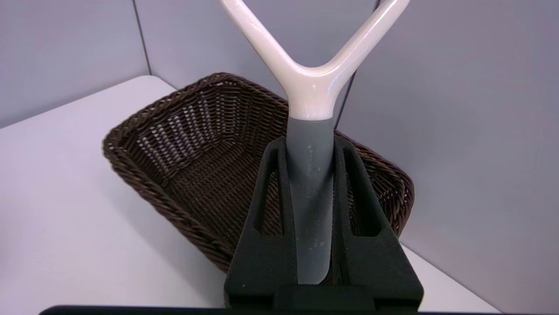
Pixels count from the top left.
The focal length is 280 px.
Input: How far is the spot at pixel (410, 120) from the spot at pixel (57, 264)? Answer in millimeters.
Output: approx 393 millimeters
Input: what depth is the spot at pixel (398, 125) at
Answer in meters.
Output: I'd say 0.287 meters.
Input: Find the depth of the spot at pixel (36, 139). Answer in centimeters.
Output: 40.8 centimeters.
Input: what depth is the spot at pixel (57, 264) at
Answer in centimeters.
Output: It's 29.7 centimeters away.
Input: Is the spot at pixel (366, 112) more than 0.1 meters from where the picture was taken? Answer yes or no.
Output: yes
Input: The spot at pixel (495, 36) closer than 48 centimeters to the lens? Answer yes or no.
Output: yes
